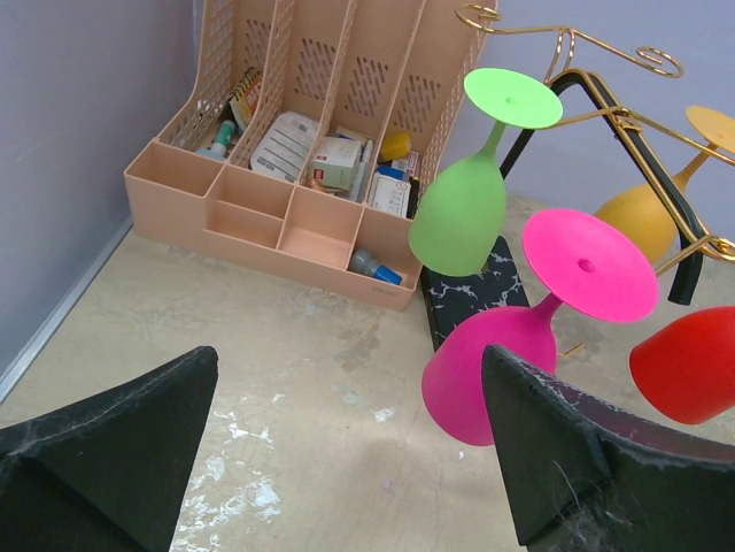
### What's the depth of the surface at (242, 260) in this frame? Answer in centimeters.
51.2

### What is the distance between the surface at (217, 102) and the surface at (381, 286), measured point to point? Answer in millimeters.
370

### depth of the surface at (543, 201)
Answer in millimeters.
782

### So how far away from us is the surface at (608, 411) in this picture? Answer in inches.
3.5

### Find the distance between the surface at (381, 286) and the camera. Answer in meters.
0.513

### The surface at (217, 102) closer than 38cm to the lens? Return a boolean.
false

